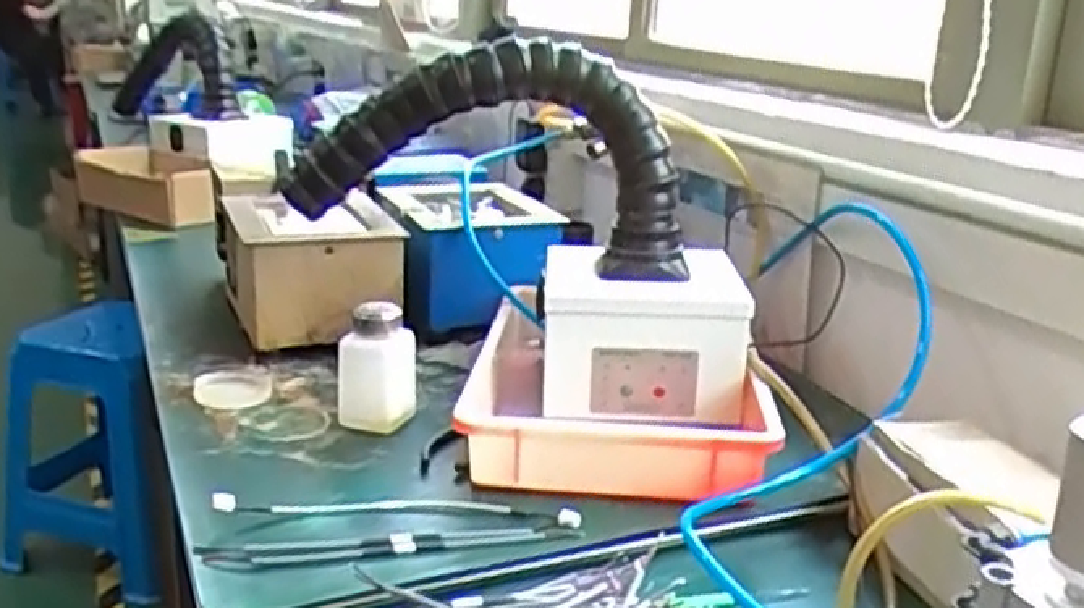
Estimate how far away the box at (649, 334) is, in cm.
94.9
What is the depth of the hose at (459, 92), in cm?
92.0
